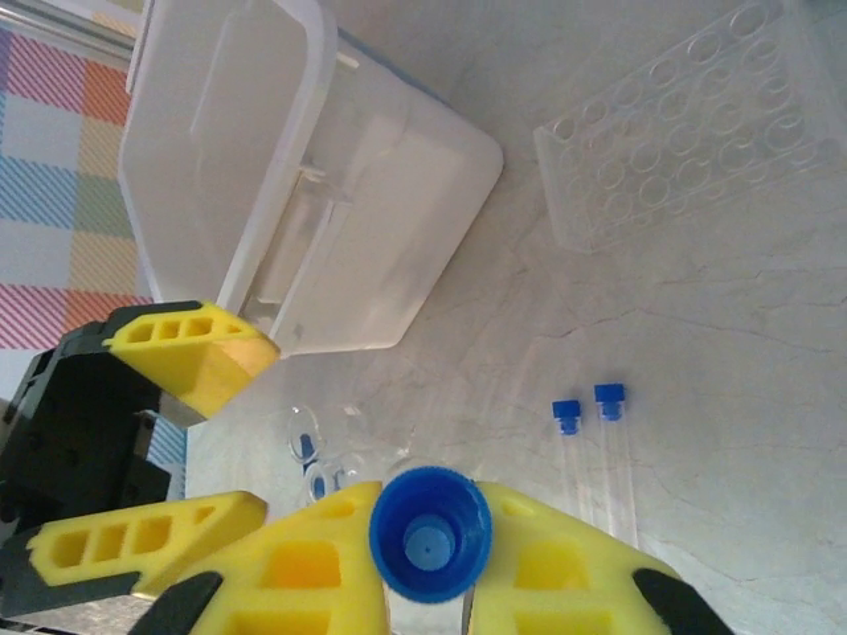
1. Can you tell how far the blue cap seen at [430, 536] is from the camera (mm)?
73 millimetres.
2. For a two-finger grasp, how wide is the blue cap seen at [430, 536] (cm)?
1.6 centimetres.
